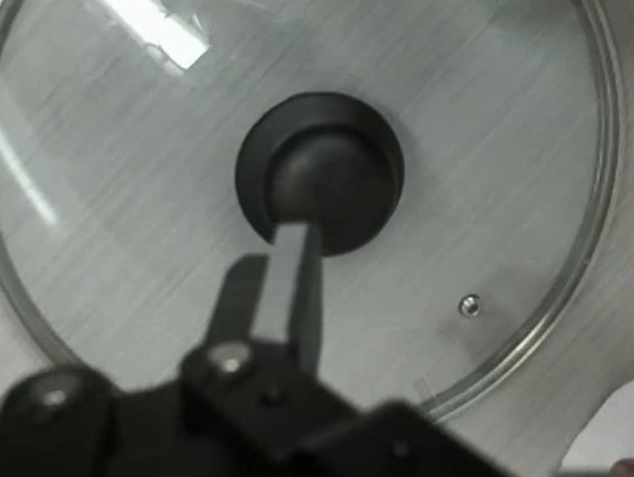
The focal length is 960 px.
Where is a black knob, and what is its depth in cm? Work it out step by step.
Position in the image: (320, 161)
Opposite edges: (240, 149), (400, 192)
Span in the image = √((400 − 240)² + (192 − 149)²) = 166 px
Real span ≈ 6.1 cm
Distance from the camera = focal length × real span ÷ span in the image = 960 × 6.1 ÷ 166 = 35.3 cm
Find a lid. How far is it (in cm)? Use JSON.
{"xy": [296, 36], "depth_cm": 35.8}
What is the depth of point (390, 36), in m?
0.364
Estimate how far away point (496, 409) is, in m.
0.411
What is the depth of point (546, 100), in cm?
38.2
